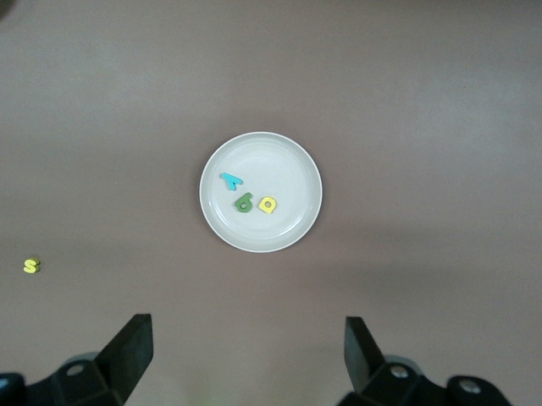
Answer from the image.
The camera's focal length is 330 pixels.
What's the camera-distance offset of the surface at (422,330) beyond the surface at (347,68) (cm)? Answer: 8.9 centimetres
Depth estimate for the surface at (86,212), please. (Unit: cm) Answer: 55.4 centimetres
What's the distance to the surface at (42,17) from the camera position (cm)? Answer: 49.7 centimetres
